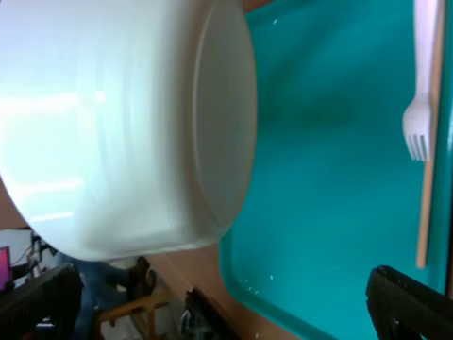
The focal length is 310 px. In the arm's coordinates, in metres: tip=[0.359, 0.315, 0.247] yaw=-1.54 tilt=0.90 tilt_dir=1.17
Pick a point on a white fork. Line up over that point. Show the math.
White fork: pixel (418, 112)
Where the gripper would land: (444, 194)
Gap right in the image ≈ -0.024 m
Gap up in the image ≈ 0.067 m
Image right, in the arm's axes = (cos(yaw), sin(yaw)) = (cos(-1.54), sin(-1.54)) = (0.031, -1.000)
Image up, in the arm's axes = (-sin(yaw), cos(yaw)) = (1.000, 0.031)
Move = gap right * image right + gap up * image up = -0.024 * (0.031, -1.000) + 0.067 * (1.000, 0.031) = (0.066, 0.026) m
New position = tip + move = (0.359, 0.315) + (0.066, 0.026) = (0.425, 0.341) m
Distance to move = sqrt(0.066^2 + 0.026^2) = 0.071 m
Lined up to begin with (within 0.02 m)? 0.071 >= 0.02, so no
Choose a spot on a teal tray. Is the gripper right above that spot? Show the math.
Teal tray: pixel (326, 225)
Where the gripper would land: (444, 194)
Gap right in the image ≈ -0.117 m
Gap up in the image ≈ -0.054 m
Image right, in the arm's axes = (cos(yaw), sin(yaw)) = (cos(-1.54), sin(-1.54)) = (0.031, -1.000)
Image up, in the arm's axes = (-sin(yaw), cos(yaw)) = (1.000, 0.031)
Move = gap right * image right + gap up * image up = -0.117 * (0.031, -1.000) + (-0.054) * (1.000, 0.031) = (-0.058, 0.115) m
New position = tip + move = (0.359, 0.315) + (-0.058, 0.115) = (0.301, 0.430) m
Distance to move = sqrt((-0.058)^2 + 0.115^2) = 0.129 m
Lined up (within 0.02 m)? 0.129 >= 0.02, so no
